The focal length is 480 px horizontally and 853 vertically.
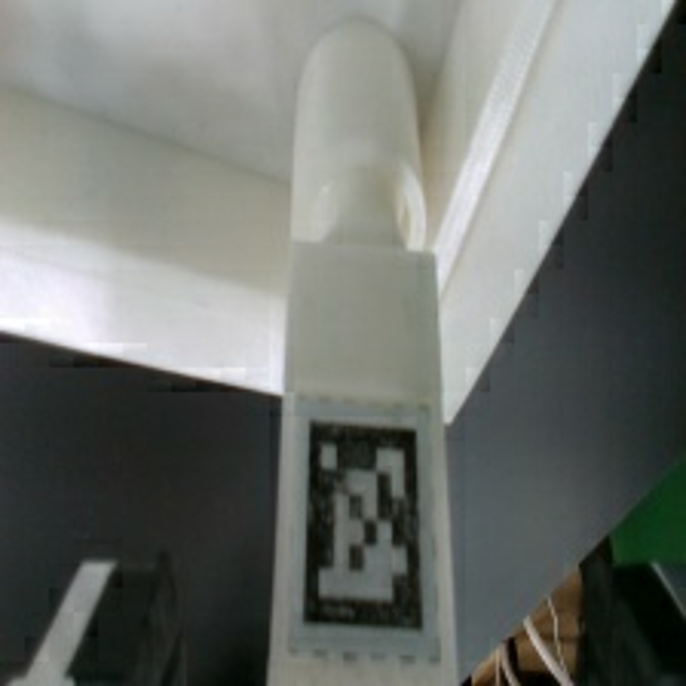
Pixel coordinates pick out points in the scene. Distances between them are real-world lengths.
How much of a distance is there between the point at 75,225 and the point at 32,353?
8.8 centimetres

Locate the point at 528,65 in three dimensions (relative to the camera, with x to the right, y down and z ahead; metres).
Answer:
(0.037, -0.031, 0.098)

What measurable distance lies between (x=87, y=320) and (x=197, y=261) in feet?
0.11

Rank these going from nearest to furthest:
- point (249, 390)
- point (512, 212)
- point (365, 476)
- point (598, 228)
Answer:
point (365, 476), point (512, 212), point (598, 228), point (249, 390)

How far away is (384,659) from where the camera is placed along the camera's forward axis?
0.08 m

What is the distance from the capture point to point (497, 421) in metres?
0.21

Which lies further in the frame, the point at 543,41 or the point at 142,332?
the point at 142,332

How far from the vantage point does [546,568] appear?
0.966ft

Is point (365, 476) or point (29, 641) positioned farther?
point (29, 641)

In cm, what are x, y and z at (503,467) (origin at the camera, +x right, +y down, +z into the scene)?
(7.5, 3.5, 23.4)

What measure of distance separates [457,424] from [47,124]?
0.16 meters

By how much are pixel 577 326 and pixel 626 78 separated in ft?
0.31

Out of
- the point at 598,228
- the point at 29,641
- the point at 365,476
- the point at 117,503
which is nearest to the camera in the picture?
the point at 365,476

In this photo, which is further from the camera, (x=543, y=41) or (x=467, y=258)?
(x=467, y=258)

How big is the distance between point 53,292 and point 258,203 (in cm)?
5.4

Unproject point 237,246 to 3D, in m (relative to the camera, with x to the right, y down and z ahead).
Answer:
(-0.030, -0.014, 0.130)

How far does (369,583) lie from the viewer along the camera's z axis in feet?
0.27

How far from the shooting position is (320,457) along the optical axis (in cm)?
8.7

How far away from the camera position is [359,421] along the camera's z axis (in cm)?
8.9

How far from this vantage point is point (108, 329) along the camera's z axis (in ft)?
0.43

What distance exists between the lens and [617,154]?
147mm

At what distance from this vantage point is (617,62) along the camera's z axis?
0.10 m
